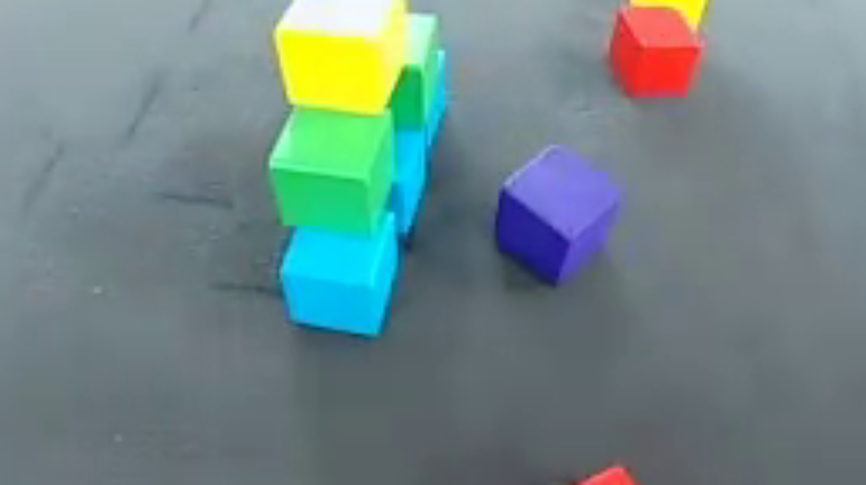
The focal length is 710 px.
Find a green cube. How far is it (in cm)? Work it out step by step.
Position in the image: (328, 156)
Opposite edges: (331, 112), (331, 230)
Apparent size = 230 - 112 = 118 px
Real size: about 3.6 cm
Depth = focal length * real size / apparent size = 710 * 3.6 / 118 = 21.7 cm
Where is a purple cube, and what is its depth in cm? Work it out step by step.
Position in the image: (561, 203)
Opposite edges: (513, 256), (599, 170)
Apparent size = sqrt((599 - 513)^2 + (256 - 170)^2) = 122 px
Real size: about 4.2 cm
Depth = focal length * real size / apparent size = 710 * 4.2 / 122 = 24.4 cm
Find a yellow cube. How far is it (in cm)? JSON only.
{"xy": [342, 28], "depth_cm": 18.3}
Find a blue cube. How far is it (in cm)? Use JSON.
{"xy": [335, 274], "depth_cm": 21.3}
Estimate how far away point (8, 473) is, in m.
0.209
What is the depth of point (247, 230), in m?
0.259
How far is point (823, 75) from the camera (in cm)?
31.4
